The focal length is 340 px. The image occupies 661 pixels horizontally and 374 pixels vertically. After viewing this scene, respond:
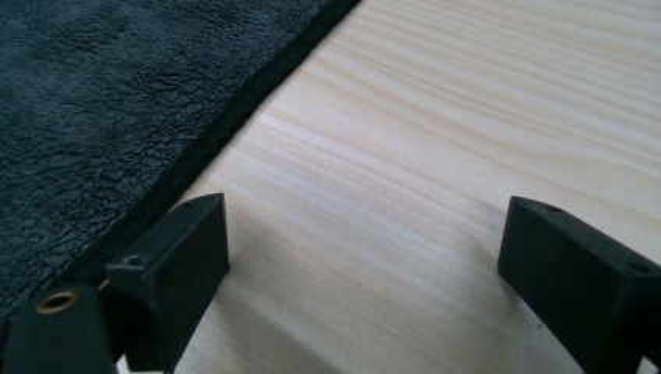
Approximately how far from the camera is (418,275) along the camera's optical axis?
101 mm

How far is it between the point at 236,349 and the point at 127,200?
0.202 feet

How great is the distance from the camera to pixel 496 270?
0.102m

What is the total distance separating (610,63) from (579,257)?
0.127m

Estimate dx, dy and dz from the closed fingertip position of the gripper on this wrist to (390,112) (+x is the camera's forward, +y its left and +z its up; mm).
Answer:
(19, -15, 35)

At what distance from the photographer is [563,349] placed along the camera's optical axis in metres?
0.092

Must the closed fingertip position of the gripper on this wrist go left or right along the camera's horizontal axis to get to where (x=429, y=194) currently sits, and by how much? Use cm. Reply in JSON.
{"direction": "right", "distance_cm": 2.5}

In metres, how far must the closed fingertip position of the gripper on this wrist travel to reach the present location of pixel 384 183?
0.013

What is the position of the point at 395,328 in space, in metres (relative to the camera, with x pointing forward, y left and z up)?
(0.094, -0.018, -0.040)

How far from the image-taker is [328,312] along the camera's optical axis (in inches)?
3.80

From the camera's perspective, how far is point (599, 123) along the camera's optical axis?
128 mm

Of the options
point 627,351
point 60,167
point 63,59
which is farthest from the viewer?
point 63,59

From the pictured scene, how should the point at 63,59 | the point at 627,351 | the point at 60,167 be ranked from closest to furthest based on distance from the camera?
1. the point at 627,351
2. the point at 60,167
3. the point at 63,59

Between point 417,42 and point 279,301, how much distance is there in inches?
4.83

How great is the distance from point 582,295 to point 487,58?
4.49 inches

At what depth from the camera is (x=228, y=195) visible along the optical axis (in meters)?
0.115

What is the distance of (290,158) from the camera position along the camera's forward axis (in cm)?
12.1

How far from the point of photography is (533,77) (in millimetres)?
140

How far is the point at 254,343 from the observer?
9.3cm

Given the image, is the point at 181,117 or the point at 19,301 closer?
the point at 19,301

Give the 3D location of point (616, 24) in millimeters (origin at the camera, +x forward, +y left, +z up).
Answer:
(156, -132, 75)

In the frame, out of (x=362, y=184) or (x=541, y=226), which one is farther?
(x=362, y=184)

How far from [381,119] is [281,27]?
6.6 cm

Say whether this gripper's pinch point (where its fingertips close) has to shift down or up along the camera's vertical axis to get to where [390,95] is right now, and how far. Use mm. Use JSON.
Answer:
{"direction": "up", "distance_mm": 43}

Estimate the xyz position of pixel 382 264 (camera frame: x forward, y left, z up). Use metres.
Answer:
(0.103, -0.016, -0.024)

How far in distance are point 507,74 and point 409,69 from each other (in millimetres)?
41
